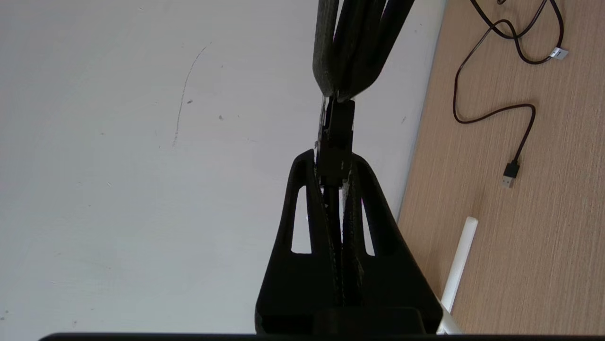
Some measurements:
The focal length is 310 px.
The image puts the point at (166, 218) at a depth of 42.8cm.
The point at (166, 218) and the point at (218, 14) sit about 30.9cm from each other.
The depth of the point at (237, 251) is 45.6cm.
